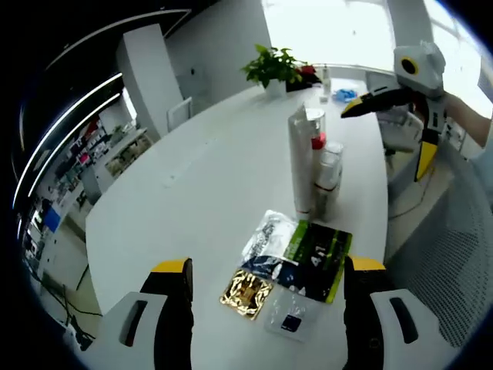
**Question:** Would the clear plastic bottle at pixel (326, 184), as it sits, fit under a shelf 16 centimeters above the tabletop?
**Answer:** yes

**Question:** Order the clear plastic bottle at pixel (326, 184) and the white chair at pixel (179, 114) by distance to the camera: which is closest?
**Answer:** the clear plastic bottle

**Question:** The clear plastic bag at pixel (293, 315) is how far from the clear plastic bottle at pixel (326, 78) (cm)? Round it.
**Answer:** roughly 176 centimeters

